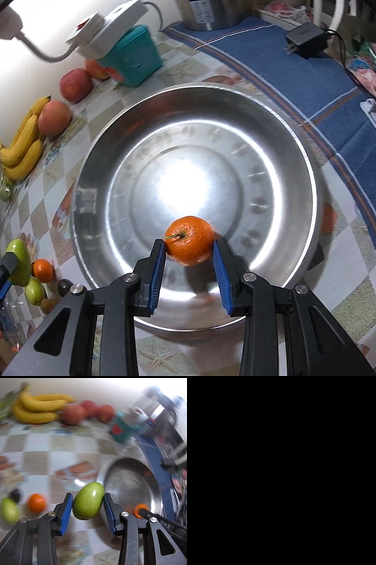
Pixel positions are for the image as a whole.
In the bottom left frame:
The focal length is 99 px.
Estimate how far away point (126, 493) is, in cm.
24.5
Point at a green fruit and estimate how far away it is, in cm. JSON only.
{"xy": [88, 503], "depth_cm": 10.6}
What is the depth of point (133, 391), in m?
0.316
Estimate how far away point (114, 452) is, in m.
0.301
